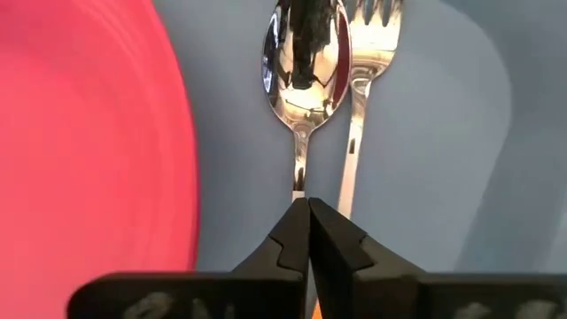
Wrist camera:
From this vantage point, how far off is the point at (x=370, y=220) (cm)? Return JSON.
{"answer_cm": 11.6}
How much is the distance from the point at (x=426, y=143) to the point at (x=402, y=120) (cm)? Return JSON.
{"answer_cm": 1.3}
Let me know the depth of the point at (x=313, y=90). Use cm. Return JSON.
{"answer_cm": 11.4}
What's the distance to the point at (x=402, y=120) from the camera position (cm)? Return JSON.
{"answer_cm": 11.6}
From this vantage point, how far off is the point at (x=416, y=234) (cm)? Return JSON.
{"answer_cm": 11.3}
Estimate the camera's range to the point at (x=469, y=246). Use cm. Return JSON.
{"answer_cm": 11.0}
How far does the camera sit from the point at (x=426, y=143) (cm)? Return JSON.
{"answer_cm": 11.4}
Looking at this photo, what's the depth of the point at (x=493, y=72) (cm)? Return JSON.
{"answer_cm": 11.2}
